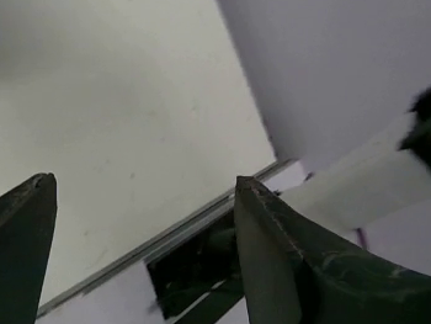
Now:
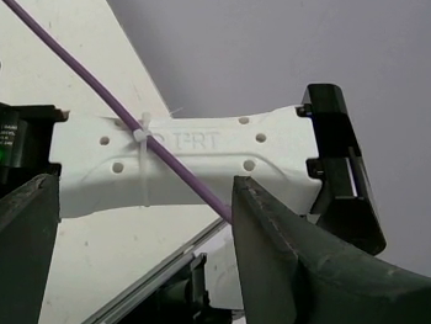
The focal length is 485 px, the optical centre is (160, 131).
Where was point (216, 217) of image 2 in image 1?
[266, 164]
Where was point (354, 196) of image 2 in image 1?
moved
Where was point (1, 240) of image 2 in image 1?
on the gripper
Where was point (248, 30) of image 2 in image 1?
out of view
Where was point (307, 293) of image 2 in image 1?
on the gripper
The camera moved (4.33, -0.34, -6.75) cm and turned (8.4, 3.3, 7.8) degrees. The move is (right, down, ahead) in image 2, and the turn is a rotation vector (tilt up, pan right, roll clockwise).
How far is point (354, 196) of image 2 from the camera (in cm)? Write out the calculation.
Same point in image 1: it moved, so can't triangulate
Depth by eye ≈ 29.7 cm
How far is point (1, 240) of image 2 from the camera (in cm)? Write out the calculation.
Same point in image 1: it moves with the camera, so can't triangulate
Depth by eye ≈ 9.8 cm
